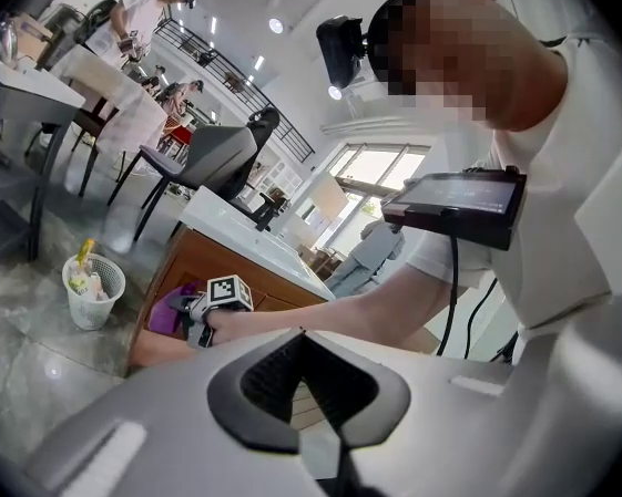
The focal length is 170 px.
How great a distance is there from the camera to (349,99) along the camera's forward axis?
15.356 ft

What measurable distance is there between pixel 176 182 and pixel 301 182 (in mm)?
5104

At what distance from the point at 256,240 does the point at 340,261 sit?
262.9cm

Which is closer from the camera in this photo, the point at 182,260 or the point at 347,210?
the point at 182,260

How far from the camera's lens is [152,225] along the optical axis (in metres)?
0.94

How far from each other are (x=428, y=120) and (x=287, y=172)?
4.33 m

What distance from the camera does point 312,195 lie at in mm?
3456

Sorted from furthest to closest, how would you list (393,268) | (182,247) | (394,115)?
(394,115) > (393,268) > (182,247)

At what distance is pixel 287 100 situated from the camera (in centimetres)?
517.3

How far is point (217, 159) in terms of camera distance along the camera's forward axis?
0.75 m

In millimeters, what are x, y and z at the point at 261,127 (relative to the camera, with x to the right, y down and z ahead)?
(-341, -857, 999)

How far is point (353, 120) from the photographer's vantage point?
5322 millimetres

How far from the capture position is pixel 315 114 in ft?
19.08

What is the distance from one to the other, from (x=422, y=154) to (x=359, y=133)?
2.66 meters

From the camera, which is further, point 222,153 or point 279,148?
point 279,148

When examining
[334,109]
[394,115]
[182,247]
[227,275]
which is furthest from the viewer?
[334,109]

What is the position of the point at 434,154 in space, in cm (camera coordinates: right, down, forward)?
(292.1, -220.7, 317.6)

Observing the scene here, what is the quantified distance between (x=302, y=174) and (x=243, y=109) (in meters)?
3.36

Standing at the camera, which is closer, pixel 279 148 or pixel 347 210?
pixel 347 210

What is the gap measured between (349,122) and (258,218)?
6365 mm

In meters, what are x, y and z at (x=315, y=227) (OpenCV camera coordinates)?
(0.114, -0.536, 4.218)

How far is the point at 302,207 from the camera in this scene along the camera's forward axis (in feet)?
11.98

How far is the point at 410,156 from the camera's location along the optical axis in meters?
4.10
